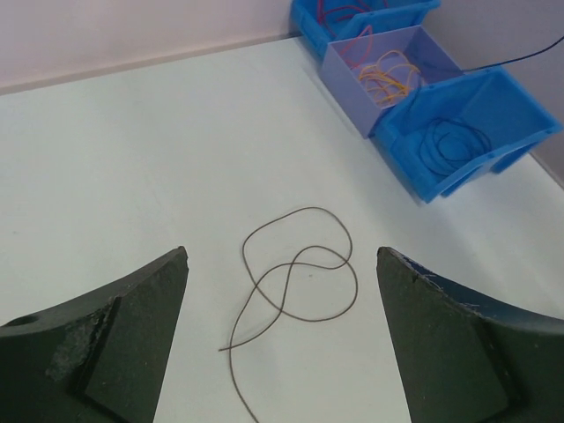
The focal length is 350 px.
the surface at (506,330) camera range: 6.4 cm
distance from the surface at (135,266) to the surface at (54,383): 40.2 cm
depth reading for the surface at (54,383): 6.4 cm
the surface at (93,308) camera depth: 8.4 cm
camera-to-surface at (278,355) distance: 41.6 cm
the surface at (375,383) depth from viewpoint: 42.0 cm
